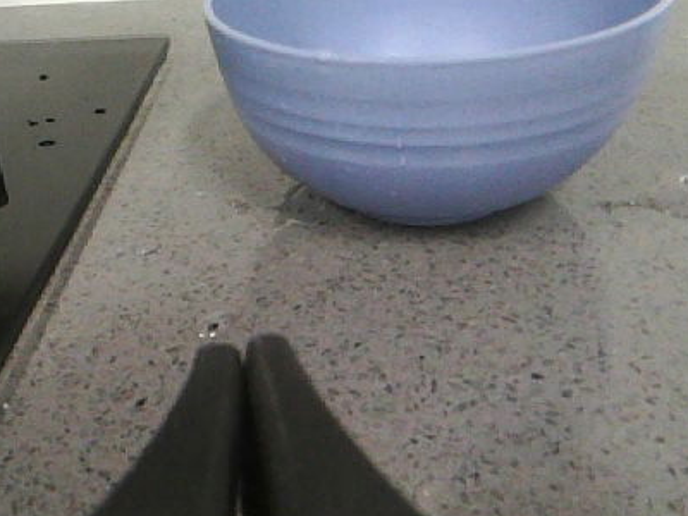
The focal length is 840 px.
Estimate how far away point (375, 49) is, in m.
0.351
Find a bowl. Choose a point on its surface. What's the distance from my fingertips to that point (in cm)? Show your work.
Where the fingertips would meet: at (254, 401), depth ≈ 11.7 cm
Bowl: at (432, 79), depth ≈ 21.8 cm
Ahead = object depth − fingertip depth = 21.8 − 11.7 = 10.1 cm
Right of the fingertips ≈ 4.7 cm
Down from the fingertips ≈ -5.6 cm
Total distance = √(ahead² + right² + down²) = √(10.1² + 4.7² + (-5.6)²) = 12.5 cm
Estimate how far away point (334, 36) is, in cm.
34.6
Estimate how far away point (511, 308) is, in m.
0.243
